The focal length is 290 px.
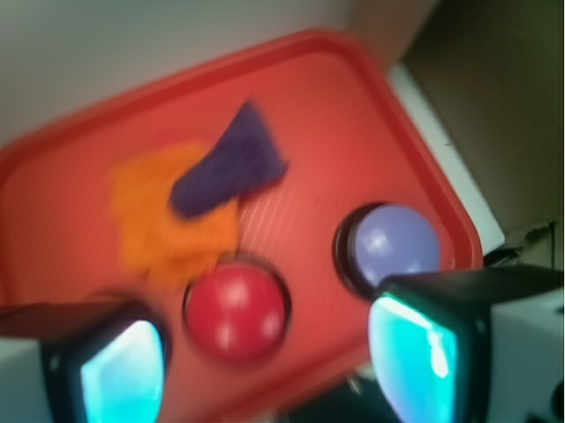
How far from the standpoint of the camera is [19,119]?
0.837 ft

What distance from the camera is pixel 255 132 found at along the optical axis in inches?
9.89

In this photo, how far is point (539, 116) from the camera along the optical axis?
214mm

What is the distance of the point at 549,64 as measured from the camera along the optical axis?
0.190 meters

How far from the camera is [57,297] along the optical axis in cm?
24.3

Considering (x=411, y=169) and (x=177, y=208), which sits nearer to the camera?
(x=177, y=208)

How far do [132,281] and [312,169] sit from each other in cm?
19.3

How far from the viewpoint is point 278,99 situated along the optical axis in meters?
0.294

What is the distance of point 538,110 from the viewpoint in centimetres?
21.4

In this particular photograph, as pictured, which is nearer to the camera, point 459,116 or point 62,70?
point 62,70

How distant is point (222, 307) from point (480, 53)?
12.20 inches

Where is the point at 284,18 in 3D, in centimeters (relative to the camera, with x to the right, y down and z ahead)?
(1.6, -19.2, 27.4)

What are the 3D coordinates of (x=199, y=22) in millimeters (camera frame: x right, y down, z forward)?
(-60, -170, 246)

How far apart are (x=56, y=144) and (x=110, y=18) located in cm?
13.4

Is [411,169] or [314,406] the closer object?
[314,406]

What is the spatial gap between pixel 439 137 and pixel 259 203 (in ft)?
0.680

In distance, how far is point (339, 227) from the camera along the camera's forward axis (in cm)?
26.7

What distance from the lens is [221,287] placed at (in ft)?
0.732

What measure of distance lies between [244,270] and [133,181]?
124mm

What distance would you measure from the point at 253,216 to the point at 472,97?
23.8 cm

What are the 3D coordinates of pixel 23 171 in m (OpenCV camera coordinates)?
(-0.239, -0.043, 0.266)
